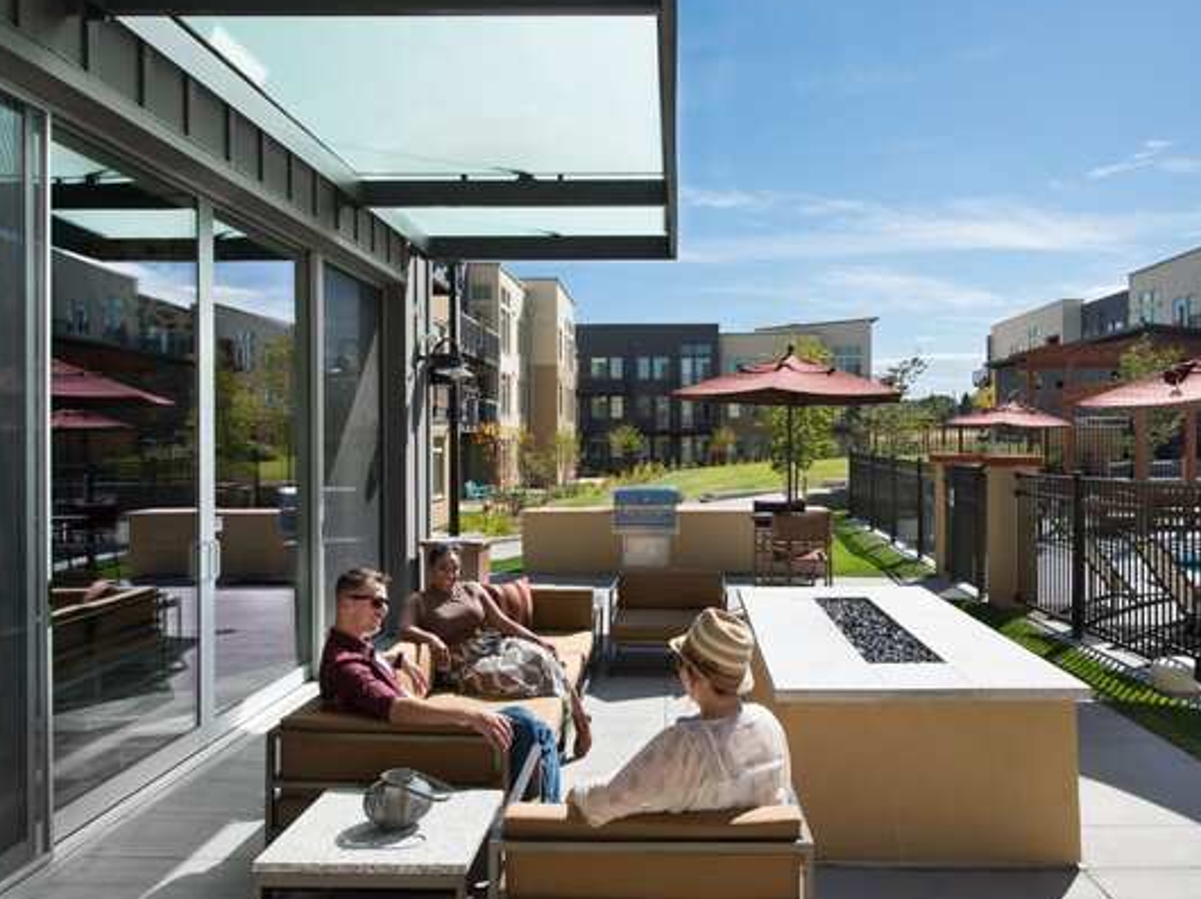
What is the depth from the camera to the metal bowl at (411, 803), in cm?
320.7
